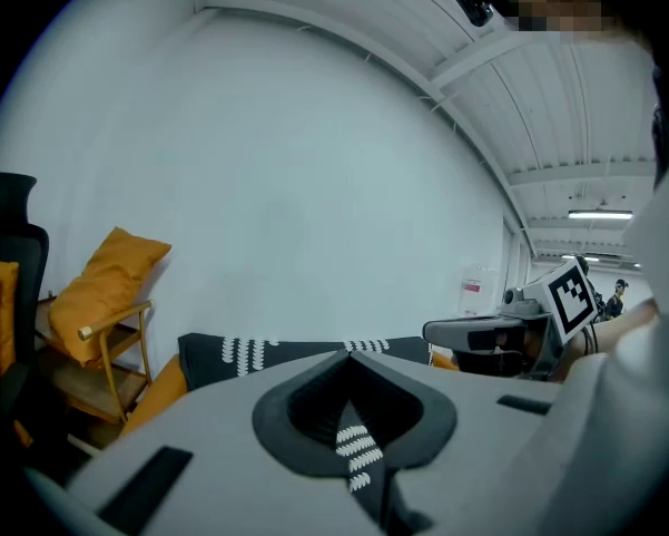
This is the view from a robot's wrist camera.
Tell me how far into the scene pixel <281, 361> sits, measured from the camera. about 664 millimetres
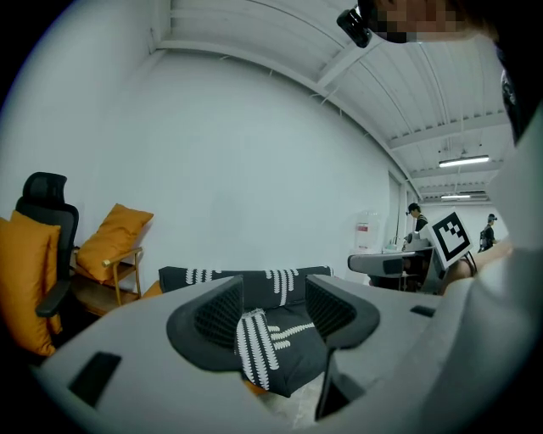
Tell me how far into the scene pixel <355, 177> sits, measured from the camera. about 1473 millimetres
